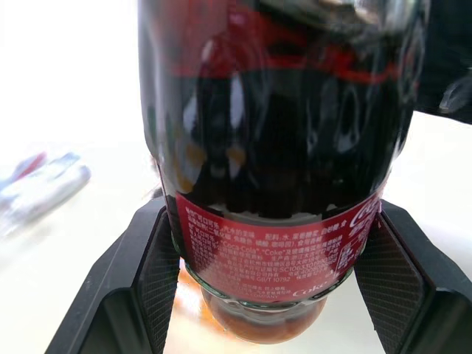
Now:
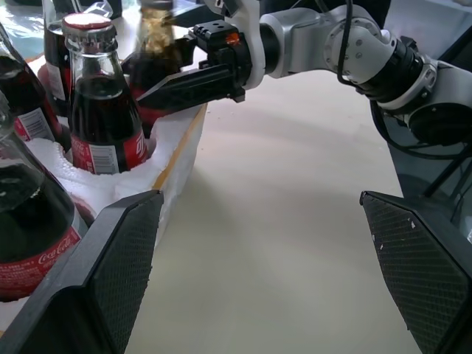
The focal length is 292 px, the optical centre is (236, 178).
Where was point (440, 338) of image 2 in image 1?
on the gripper
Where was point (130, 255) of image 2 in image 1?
on the gripper
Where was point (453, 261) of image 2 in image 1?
on the gripper
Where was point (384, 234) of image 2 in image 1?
on the gripper
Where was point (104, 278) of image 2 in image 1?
on the gripper
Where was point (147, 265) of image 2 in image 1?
on the gripper
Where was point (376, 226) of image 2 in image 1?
on the gripper
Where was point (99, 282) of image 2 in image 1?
on the gripper
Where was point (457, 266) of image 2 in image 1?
on the gripper
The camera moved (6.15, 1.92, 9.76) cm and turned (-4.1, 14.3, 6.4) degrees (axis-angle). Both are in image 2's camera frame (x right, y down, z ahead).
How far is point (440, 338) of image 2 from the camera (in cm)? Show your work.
In image 1: it moves with the camera, so can't triangulate
Depth by eye ≈ 6.3 cm
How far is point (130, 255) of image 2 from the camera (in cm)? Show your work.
In image 1: it moves with the camera, so can't triangulate
Depth by eye ≈ 7.4 cm
